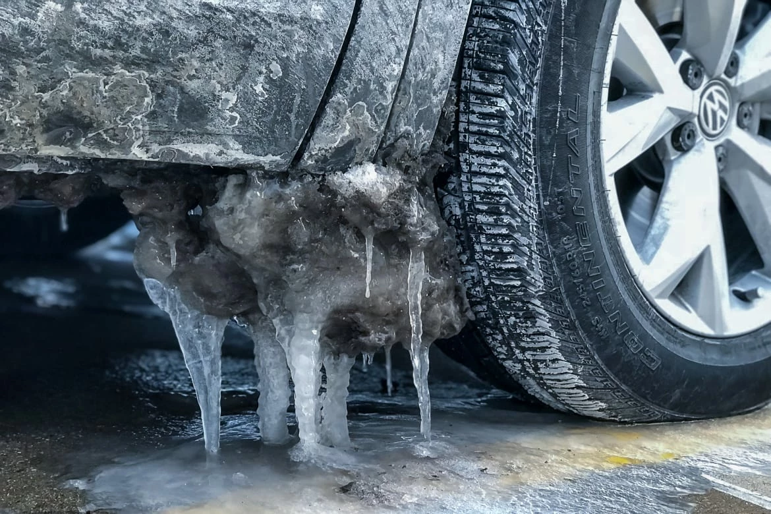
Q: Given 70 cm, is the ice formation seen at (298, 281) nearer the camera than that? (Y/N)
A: N
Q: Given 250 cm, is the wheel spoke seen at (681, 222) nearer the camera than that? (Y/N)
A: Y
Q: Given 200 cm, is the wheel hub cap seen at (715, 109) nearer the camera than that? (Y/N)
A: Y
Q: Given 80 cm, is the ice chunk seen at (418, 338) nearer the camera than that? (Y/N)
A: N
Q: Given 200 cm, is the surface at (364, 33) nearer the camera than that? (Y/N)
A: Y
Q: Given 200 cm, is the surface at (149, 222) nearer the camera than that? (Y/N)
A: Y
